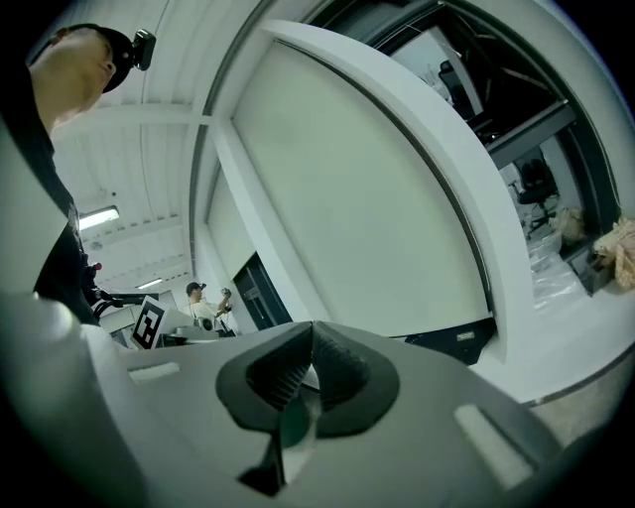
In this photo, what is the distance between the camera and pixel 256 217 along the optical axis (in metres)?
0.808

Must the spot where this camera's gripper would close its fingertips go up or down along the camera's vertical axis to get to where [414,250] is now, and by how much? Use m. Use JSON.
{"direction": "up", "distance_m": 0.054}

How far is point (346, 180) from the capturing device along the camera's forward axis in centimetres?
55.9

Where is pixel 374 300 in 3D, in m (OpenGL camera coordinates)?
(0.251, -0.217, -0.617)

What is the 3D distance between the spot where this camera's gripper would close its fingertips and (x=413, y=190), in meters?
0.517

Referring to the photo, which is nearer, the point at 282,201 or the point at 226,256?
the point at 282,201

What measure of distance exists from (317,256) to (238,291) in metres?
1.773

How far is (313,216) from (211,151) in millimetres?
1436

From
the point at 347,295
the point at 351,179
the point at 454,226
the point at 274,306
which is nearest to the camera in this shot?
the point at 454,226

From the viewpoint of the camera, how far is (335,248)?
2.221ft

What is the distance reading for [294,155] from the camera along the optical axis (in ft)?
2.240

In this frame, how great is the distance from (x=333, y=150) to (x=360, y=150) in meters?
0.121

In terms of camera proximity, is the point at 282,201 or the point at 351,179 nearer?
the point at 351,179

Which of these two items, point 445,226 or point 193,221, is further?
point 193,221

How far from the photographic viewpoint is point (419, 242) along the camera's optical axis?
45.4 centimetres

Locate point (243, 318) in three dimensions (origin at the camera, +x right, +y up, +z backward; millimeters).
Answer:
(-1078, -997, -1955)

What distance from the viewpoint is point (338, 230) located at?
643mm

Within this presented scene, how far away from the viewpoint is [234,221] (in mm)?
1420

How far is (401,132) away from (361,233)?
1.297 feet

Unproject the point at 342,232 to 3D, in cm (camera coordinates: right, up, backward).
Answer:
(10.9, 7.9, -63.4)

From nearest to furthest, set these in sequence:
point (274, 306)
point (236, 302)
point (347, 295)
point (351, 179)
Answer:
point (351, 179) → point (347, 295) → point (274, 306) → point (236, 302)

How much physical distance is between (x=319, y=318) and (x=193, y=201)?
2.316 m

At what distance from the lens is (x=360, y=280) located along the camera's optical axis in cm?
63.7

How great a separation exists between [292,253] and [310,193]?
340 millimetres

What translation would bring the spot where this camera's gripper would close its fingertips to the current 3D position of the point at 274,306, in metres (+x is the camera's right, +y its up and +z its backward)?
(-0.461, -0.548, -1.435)

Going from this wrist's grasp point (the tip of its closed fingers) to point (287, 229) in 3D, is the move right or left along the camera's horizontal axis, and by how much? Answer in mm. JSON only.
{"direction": "left", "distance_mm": 168}

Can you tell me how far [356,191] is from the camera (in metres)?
0.549
